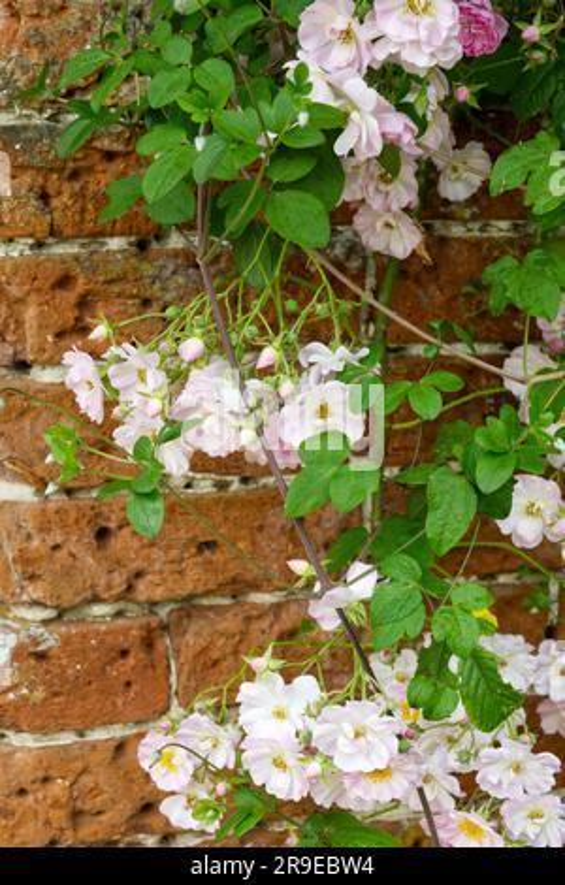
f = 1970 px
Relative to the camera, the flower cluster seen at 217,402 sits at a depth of 48.0 in.
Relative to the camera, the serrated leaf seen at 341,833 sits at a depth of 52.0 in.
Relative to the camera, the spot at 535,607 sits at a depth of 56.4 in.
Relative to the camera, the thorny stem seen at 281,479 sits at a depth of 48.4 in.
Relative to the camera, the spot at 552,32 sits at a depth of 51.5 in.
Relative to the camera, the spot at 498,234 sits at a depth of 54.9 in.
